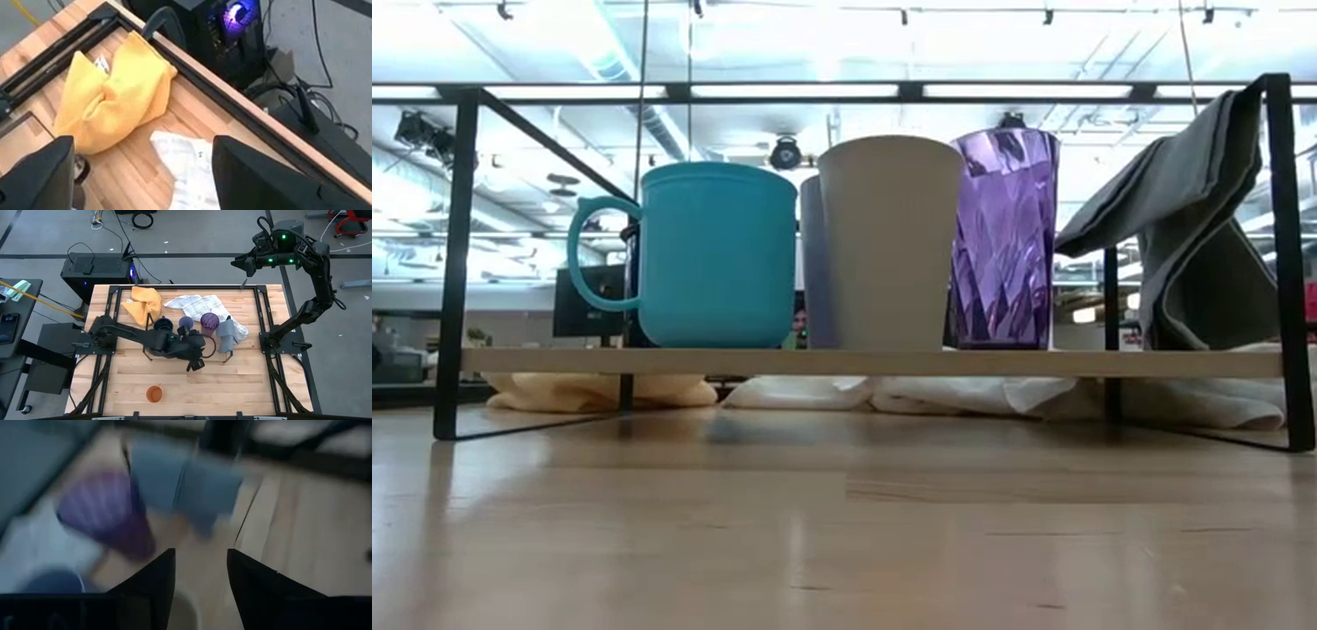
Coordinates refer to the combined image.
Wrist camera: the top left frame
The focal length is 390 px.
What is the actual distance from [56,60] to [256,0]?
0.707 metres

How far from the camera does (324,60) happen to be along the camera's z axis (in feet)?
5.788

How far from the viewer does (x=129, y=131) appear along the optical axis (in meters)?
0.664

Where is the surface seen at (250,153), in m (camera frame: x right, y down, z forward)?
(0.015, 0.012, 0.099)

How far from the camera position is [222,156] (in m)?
0.106

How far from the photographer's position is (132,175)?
65.4cm

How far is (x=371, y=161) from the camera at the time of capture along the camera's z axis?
94.6cm

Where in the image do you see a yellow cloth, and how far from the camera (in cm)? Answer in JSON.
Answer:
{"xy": [111, 94], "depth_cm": 66.7}

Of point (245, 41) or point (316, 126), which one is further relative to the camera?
point (245, 41)

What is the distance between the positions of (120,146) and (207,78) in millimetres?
201

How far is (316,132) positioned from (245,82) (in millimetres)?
545

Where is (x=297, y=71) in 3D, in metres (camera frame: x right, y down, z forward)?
(0.462, -0.143, 1.751)

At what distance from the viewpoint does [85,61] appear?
0.766 m

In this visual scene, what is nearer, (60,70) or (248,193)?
(248,193)

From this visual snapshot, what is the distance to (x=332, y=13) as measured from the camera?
1894 millimetres

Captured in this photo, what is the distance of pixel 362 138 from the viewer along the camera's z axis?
5.055 feet

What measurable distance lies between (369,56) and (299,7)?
16.06 inches

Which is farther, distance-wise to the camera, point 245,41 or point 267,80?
point 267,80
